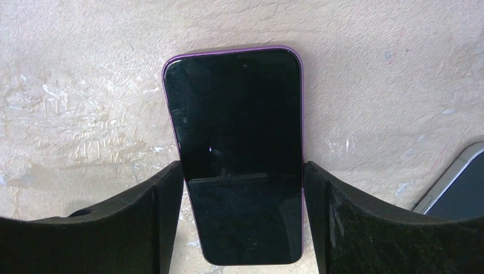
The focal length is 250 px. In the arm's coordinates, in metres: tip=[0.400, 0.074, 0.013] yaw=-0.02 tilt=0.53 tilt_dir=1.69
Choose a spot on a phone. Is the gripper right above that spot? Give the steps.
Phone: pixel (234, 88)
Spot straight below the gripper: (243, 166)
Gap right in the picture: about -0.004 m
Gap up in the picture: about 0.047 m
Picture right, in the arm's axes = (cos(yaw), sin(yaw)) = (cos(-0.02), sin(-0.02)) = (1.000, -0.020)
Picture up, in the arm's axes = (-sin(yaw), cos(yaw)) = (0.020, 1.000)
Move = gap right * picture right + gap up * picture up = -0.004 * (1.000, -0.020) + 0.047 * (0.020, 1.000) = (-0.003, 0.047) m
New position = tip + move = (0.400, 0.074) + (-0.003, 0.047) = (0.397, 0.121) m
Length of the move = sqrt((-0.003)^2 + 0.047^2) = 0.047 m
Lined up (within 0.02 m)? 0.047 >= 0.02, so no
